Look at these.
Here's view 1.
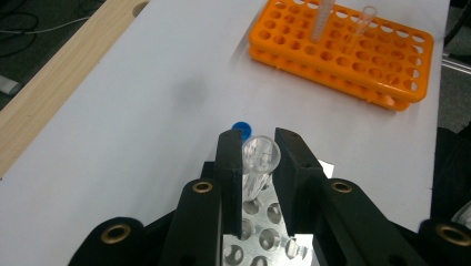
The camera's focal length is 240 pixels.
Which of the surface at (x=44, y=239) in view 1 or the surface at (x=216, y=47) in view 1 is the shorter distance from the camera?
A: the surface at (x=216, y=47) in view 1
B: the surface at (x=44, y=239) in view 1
B
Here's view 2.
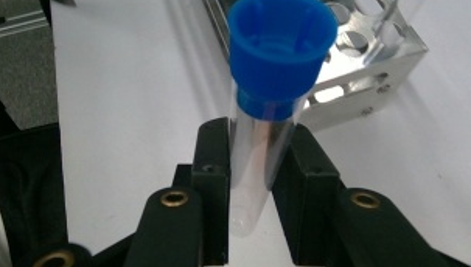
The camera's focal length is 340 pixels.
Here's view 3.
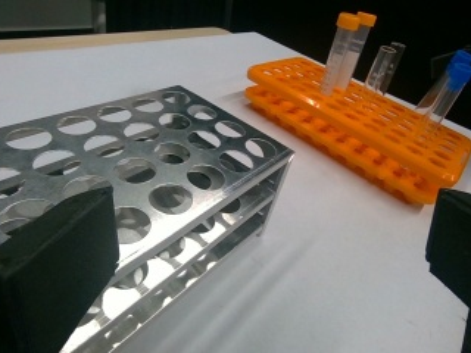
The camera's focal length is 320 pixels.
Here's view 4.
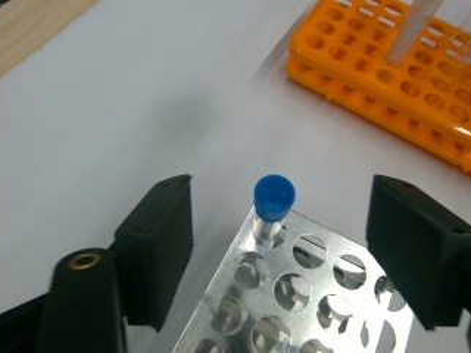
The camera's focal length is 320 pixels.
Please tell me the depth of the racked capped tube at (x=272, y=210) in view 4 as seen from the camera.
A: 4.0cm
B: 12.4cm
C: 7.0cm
B
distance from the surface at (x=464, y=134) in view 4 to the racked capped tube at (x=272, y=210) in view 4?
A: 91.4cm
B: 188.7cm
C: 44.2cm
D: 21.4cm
D
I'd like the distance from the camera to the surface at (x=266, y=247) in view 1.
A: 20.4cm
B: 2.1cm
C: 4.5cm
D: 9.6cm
A
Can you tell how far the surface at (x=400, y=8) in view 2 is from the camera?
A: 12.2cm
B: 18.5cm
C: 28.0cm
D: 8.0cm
B
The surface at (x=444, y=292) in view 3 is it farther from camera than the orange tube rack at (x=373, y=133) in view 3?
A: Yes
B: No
B
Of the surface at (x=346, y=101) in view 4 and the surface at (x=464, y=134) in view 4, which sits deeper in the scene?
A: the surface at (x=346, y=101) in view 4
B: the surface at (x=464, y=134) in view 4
A
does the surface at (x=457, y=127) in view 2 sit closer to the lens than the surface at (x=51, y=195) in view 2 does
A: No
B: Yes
B
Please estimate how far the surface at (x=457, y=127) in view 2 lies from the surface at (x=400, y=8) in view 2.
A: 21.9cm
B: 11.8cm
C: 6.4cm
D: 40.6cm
B
